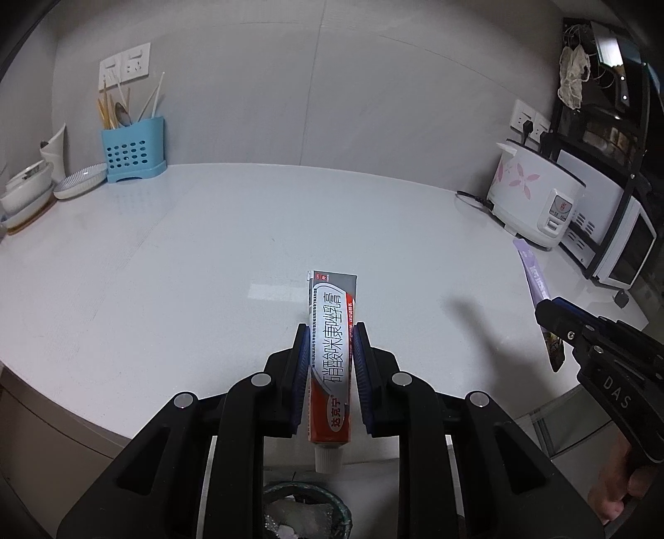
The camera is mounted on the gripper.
<question>In terms of depth, which comes first from the camera: the surface at (235, 353) or the surface at (219, 411)? Answer in a sentence.</question>
<answer>That would be the surface at (219, 411).</answer>
<question>Does the blue utensil holder lie beyond 30 centimetres of the camera?</question>
<answer>Yes</answer>
